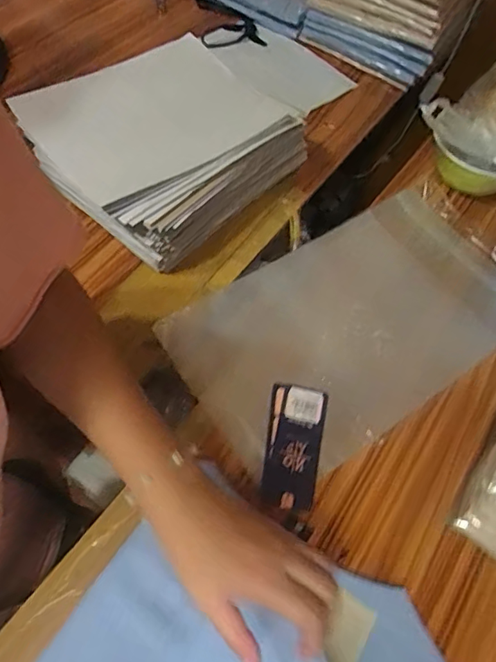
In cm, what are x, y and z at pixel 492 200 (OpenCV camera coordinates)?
(32.6, -17.4, 66.2)

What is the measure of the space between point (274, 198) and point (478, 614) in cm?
48.7

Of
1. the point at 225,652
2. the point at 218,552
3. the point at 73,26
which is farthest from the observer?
the point at 73,26

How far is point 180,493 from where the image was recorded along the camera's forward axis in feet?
1.141

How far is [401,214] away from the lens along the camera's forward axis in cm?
65.5

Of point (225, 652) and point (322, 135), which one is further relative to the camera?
point (322, 135)

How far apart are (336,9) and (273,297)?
526mm

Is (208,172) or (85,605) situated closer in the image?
(85,605)

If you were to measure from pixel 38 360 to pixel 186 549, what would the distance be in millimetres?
175

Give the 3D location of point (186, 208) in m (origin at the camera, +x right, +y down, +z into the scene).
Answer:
(-0.064, -0.129, 0.526)

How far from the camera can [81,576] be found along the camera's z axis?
1.373 ft

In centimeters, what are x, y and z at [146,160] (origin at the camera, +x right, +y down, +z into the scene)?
(-13.4, -22.5, 65.8)

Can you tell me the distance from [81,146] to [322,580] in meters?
0.570

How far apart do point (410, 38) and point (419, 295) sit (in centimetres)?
43.0

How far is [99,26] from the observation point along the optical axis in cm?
92.6

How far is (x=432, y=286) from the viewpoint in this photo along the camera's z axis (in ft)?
1.986

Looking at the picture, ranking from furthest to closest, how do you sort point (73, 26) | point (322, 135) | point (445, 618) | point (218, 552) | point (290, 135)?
point (73, 26)
point (322, 135)
point (290, 135)
point (445, 618)
point (218, 552)

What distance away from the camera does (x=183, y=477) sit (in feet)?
1.167

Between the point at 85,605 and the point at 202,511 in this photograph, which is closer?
the point at 202,511

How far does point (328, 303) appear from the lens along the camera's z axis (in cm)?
57.8

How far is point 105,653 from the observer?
1.279 ft

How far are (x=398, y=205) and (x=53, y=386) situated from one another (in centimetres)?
48.8

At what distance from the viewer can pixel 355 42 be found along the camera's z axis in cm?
80.1
